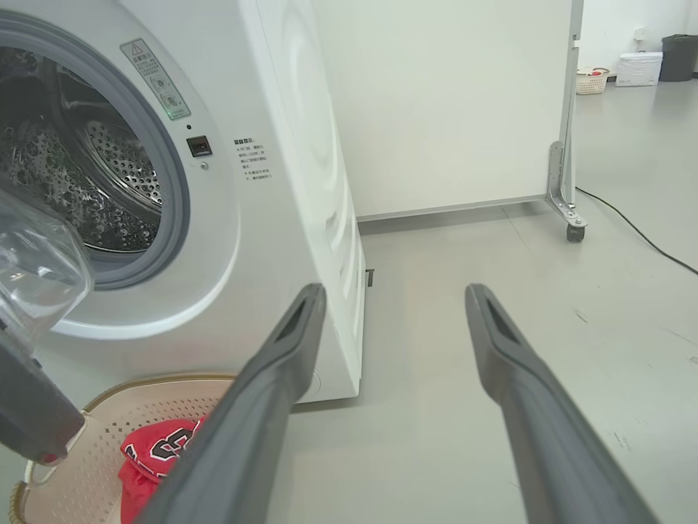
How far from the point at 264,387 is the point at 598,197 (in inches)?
52.45

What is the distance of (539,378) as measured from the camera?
0.224 ft

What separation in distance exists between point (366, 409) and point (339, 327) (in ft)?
0.569

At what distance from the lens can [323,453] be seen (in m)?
0.537

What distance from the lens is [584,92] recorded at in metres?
2.668

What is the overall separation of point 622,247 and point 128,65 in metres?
1.019

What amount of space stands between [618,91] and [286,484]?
10.846 feet

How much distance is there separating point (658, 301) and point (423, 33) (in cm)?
78.3

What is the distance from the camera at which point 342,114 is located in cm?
95.6

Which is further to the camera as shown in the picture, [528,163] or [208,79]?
[528,163]

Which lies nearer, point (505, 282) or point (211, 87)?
point (211, 87)

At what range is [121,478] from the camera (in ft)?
1.608

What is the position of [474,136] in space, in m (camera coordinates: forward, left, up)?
(0.943, -0.332, 0.332)

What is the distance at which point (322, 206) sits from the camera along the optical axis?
527 mm

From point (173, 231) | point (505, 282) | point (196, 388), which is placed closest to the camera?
point (173, 231)

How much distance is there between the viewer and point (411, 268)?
94.5cm

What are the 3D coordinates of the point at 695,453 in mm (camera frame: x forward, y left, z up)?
(404, -466, -256)

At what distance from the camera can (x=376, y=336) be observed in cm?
74.4

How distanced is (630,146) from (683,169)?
0.345 m

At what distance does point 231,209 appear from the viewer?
1.431ft

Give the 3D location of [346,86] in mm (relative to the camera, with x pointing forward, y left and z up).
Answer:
(921, 5, 434)

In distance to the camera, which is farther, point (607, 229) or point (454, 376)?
point (607, 229)

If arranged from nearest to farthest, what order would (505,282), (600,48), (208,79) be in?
(208,79), (505,282), (600,48)
